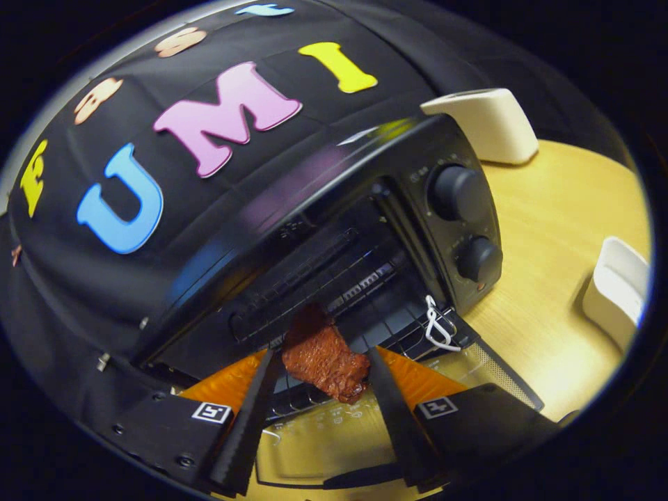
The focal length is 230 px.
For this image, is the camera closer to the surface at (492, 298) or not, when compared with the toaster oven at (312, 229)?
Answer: Nope
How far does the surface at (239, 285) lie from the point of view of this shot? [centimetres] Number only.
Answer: 10.6
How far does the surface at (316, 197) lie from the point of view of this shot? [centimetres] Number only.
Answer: 9.8
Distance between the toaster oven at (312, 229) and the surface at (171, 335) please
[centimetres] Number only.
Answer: 12.0
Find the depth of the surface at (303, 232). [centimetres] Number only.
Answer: 10.2
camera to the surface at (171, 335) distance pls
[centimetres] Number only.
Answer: 11.0
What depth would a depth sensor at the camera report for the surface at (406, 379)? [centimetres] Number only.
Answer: 9.1
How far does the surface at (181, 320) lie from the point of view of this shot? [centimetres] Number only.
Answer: 10.7
